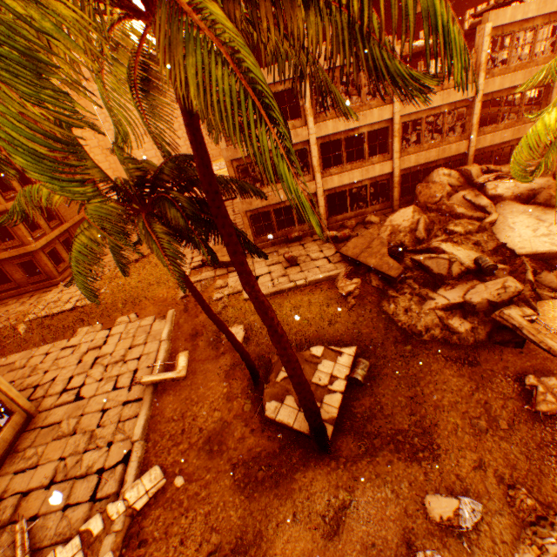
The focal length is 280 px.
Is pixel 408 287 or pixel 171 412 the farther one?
pixel 408 287

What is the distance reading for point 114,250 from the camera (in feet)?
21.7

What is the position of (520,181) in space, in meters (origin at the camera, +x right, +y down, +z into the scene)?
(7.93, -3.19, 9.15)

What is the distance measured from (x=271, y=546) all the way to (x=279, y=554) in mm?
229

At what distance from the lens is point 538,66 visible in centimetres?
1598

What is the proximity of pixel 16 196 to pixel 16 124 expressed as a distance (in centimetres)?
2520

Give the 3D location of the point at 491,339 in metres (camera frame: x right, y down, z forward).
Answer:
(7.49, 2.16, 9.80)

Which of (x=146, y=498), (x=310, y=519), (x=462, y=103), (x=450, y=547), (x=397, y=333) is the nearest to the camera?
(x=450, y=547)

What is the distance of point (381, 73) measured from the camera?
15.7 ft

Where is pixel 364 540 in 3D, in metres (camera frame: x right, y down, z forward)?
(1.87, 5.72, 6.07)

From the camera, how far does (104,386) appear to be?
39.7 feet

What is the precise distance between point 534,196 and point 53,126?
19438 mm

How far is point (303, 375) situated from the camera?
22.3ft

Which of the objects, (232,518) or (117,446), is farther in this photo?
(117,446)

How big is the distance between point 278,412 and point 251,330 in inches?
179

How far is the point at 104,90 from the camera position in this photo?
17.8ft

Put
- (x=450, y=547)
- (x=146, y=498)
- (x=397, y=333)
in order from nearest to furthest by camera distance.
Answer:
(x=450, y=547), (x=146, y=498), (x=397, y=333)

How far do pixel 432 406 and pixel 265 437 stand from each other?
5060mm

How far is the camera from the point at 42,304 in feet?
65.5

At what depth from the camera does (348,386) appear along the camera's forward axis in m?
9.69

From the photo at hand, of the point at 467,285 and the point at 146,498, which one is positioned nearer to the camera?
the point at 146,498

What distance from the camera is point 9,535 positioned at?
787 cm

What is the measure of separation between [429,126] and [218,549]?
98.0ft
